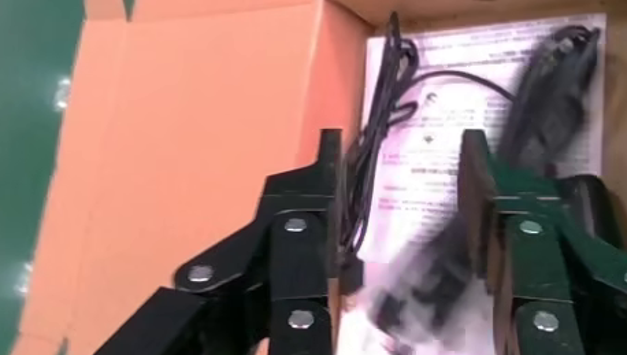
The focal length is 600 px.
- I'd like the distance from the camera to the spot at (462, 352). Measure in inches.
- 11.7 in
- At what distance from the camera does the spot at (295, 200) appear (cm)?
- 13.2 cm
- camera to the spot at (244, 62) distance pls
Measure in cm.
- 36.7 cm
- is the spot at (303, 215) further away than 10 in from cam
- No
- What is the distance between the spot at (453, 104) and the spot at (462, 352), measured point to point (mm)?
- 127 mm
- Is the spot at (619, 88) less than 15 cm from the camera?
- No
